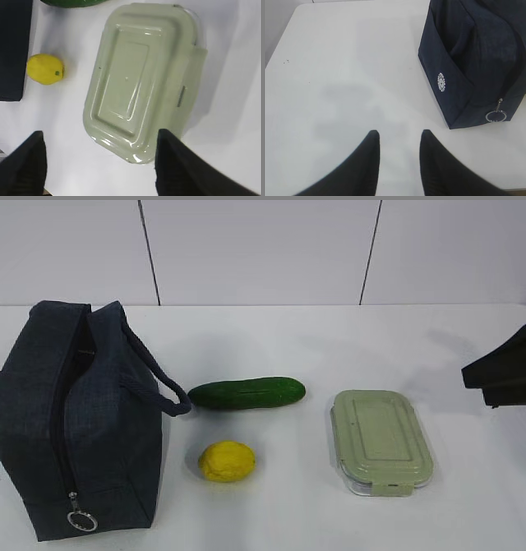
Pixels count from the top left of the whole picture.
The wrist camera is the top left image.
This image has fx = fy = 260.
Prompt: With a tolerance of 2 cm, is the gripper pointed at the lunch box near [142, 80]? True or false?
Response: false

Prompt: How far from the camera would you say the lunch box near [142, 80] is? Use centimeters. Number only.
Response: 23.9

